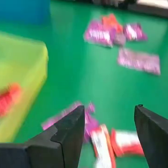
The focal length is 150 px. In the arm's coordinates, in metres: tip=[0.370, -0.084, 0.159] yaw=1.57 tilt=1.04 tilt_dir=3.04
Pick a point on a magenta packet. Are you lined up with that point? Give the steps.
Magenta packet: at (90, 124)
Going straight down, the gripper lands at: (85, 162)
Offset right in the picture ≈ 0.004 m
Offset up in the picture ≈ 0.059 m
Picture right, in the arm's axes = (cos(yaw), sin(yaw)) = (cos(1.57), sin(1.57)) = (0.001, 1.000)
Picture up, in the arm's axes = (-sin(yaw), cos(yaw)) = (-1.000, 0.001)
Move = offset right · picture right + offset up · picture up = 0.004 · (0.001, 1.000) + 0.059 · (-1.000, 0.001) = (-0.059, 0.004) m
Goal = tip + move = (0.370, -0.084) + (-0.059, 0.004) = (0.311, -0.080) m
Distance to move = √((-0.059)² + 0.004²) = 0.059 m
Lined up (within 0.02 m)? 0.059 ≥ 0.02, so no
